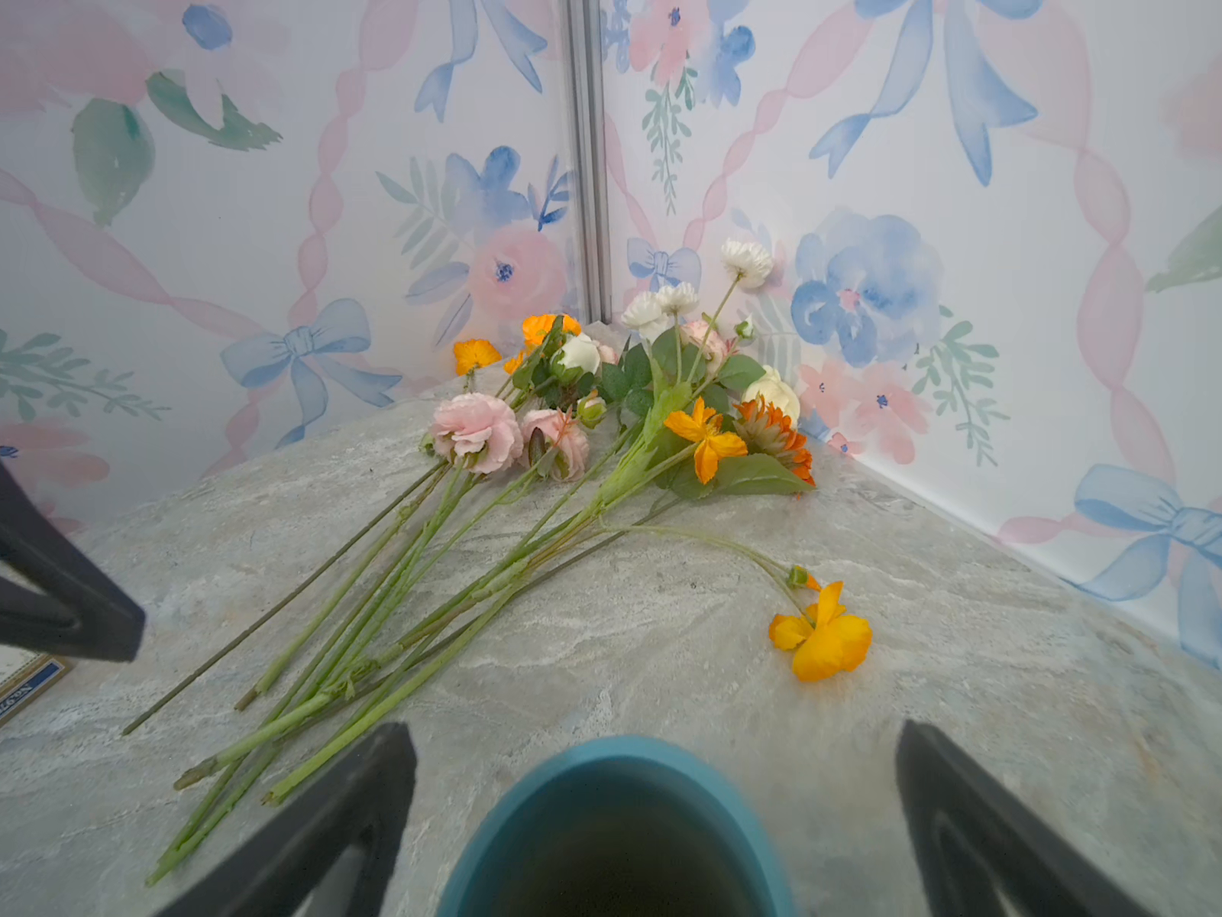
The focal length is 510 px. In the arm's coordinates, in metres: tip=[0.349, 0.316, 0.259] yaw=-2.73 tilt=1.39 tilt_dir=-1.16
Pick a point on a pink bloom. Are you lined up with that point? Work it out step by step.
Pink bloom: at (477, 434)
Spot straight below the gripper: below the image
Error right in the image ≈ -0.144 m
Error up in the image ≈ 0.318 m
Image right, in the arm's axes = (cos(yaw), sin(yaw)) = (cos(-2.73), sin(-2.73)) = (-0.916, -0.400)
Image up, in the arm's axes = (-sin(yaw), cos(yaw)) = (0.400, -0.916)
Move = error right × image right + error up × image up = -0.144 × (-0.916, -0.400) + 0.318 × (0.400, -0.916) = (0.259, -0.234) m
New position = tip + move = (0.349, 0.316) + (0.259, -0.234) = (0.608, 0.082) m
Length of the move = √(0.259² + (-0.234)²) = 0.349 m
Lined up (within 0.02 m)? 0.349 ≥ 0.02, so no
